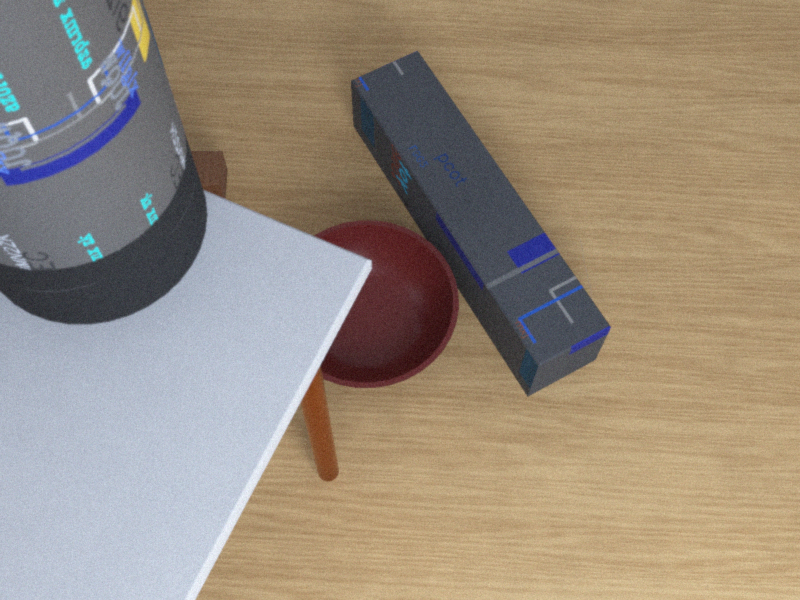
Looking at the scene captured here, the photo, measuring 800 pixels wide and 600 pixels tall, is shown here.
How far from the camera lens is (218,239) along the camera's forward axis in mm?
349

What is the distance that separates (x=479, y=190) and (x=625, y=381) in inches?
5.03

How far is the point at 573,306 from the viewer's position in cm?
52.0

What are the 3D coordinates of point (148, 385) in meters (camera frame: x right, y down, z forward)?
(-0.079, 0.027, 0.327)

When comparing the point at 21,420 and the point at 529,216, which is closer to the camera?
the point at 21,420

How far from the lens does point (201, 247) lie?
1.140ft

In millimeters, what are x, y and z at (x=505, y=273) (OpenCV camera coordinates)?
(54, -13, 527)

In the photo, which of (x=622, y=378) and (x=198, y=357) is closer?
(x=198, y=357)

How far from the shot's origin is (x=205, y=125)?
0.62m

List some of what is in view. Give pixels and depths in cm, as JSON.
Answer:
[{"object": "bowl", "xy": [391, 307], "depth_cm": 56.5}]

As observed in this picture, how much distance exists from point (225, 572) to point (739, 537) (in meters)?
0.26

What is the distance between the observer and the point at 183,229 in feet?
1.07

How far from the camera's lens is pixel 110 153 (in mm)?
267

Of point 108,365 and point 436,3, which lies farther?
point 436,3

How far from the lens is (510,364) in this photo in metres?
0.55

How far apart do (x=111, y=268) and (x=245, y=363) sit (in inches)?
2.04

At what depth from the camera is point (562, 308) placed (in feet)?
1.70

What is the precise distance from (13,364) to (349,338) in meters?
0.25
